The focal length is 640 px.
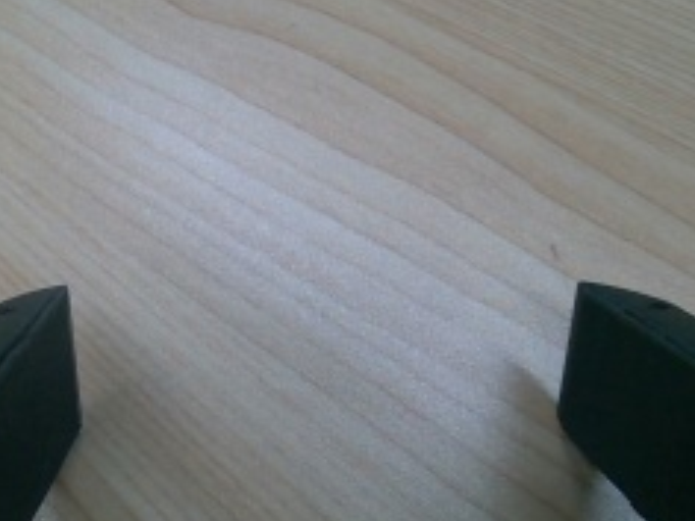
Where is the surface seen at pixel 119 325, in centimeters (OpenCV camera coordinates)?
(-3.9, 1.1, 10.5)

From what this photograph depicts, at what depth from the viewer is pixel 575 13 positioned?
15.9cm

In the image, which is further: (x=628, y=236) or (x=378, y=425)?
(x=628, y=236)

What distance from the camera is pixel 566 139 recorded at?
13.8 cm

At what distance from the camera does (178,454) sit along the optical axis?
3.76 inches

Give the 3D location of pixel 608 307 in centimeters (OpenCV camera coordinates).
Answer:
(3.1, 0.6, 8.3)

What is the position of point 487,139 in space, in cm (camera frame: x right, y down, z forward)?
(2.8, -2.4, 13.6)

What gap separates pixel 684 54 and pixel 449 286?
0.084 m

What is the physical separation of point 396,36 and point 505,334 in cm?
7.4

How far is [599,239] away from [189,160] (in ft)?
0.258

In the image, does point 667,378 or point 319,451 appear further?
point 319,451

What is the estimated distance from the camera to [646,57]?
6.01 inches

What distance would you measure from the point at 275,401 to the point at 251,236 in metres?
0.032

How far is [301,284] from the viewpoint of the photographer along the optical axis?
0.372 feet

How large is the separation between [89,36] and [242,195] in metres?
0.057

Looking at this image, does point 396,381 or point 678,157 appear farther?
point 678,157

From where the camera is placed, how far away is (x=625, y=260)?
0.124 m

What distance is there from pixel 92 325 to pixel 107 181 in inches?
1.22

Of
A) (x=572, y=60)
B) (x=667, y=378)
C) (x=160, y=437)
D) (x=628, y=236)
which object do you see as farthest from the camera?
(x=572, y=60)

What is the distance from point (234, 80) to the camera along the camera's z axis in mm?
137

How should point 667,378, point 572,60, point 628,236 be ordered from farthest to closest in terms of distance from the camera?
point 572,60
point 628,236
point 667,378

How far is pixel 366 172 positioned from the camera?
0.128m

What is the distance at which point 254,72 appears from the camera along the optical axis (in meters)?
0.139
